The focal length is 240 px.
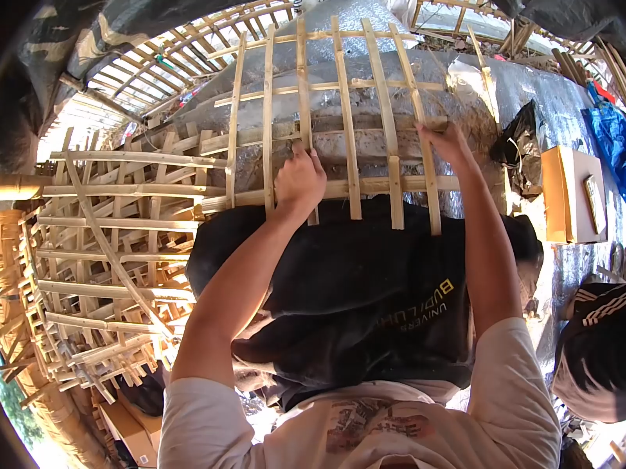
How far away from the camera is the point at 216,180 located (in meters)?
0.553

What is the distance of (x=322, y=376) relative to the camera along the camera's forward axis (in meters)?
0.318

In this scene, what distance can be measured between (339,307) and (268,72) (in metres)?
0.493

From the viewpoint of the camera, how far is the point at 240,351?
0.364 meters

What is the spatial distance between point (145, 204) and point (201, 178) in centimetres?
16.4

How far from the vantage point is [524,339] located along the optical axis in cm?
18.5

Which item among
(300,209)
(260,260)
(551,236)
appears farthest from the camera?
(551,236)

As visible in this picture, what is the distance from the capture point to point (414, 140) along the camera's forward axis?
418 mm

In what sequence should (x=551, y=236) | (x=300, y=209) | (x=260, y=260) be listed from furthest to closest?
(x=551, y=236)
(x=300, y=209)
(x=260, y=260)

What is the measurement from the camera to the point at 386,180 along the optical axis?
1.371ft

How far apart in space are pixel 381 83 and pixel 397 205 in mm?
257

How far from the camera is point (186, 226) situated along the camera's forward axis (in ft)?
1.569

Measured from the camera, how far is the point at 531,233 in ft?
0.956

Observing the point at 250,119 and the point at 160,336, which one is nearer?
the point at 160,336

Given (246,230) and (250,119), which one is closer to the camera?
(246,230)

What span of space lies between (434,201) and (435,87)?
26.1 centimetres

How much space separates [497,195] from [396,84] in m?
0.366

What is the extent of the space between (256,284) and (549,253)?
0.753m

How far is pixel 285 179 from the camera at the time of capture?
1.299 feet

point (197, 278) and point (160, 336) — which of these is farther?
point (160, 336)

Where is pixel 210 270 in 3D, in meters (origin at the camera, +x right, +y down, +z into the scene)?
(-0.168, 0.058, 0.364)

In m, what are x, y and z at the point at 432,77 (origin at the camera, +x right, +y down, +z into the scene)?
(0.310, -0.424, 0.483)

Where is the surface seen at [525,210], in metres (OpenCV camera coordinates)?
(0.551, -0.071, 0.443)
